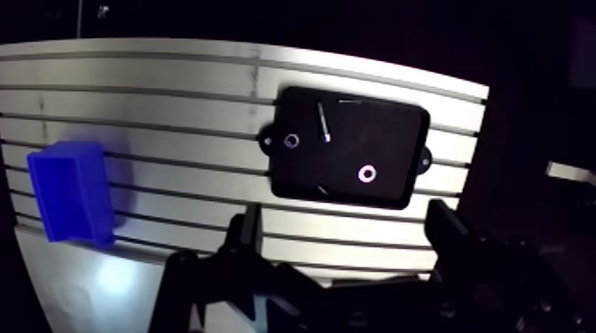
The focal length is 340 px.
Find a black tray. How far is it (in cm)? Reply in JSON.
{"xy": [391, 133], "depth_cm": 44.3}
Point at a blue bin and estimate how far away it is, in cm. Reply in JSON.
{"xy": [70, 190], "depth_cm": 48.1}
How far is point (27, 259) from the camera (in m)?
0.539
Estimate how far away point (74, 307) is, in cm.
58.2
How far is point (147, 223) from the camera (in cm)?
50.7
